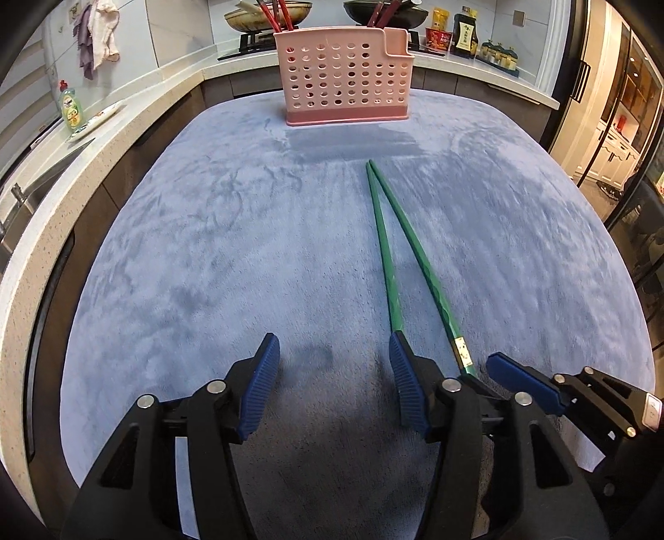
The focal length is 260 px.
[request] Need the farther of the worktop near (186, 249) and the pink utensil basket near (346, 77) from the camera.
[reply] The more distant is the pink utensil basket.
[request] Give me the depth of the spot at pixel (258, 87).
[reply] Approximately 600 millimetres.
[request] What's the depth of the spot at pixel (394, 322) in this frame?
[reply] It's roughly 157 millimetres from the lens.
[request] How far away from the viewer does the spot at pixel (313, 419) sit?
[reply] The depth is 129 millimetres.
[request] Can you tell me whether the spot at pixel (425, 303) or the spot at pixel (284, 85) is closer to the camera?
[reply] The spot at pixel (425, 303) sits closer.
